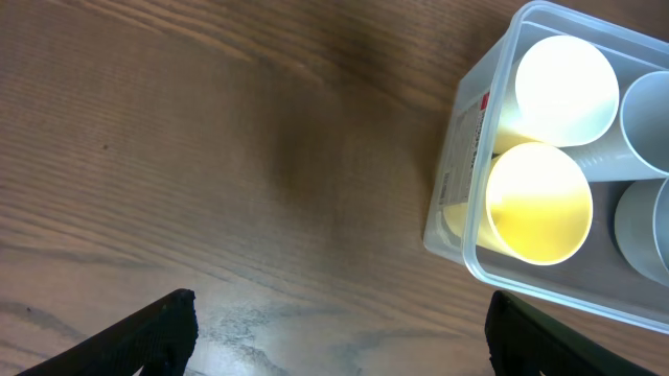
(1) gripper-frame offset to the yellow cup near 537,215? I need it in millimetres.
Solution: 152 mm right, 58 mm down and 149 mm forward
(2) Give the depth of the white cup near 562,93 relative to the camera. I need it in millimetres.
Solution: approximately 227 mm
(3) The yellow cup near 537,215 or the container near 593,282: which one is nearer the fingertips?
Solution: the yellow cup
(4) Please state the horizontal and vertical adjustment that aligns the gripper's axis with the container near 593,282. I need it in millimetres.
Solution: 235 mm right and 142 mm down
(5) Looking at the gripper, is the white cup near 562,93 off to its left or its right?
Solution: right
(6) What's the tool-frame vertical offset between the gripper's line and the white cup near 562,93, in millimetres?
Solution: 30 mm up
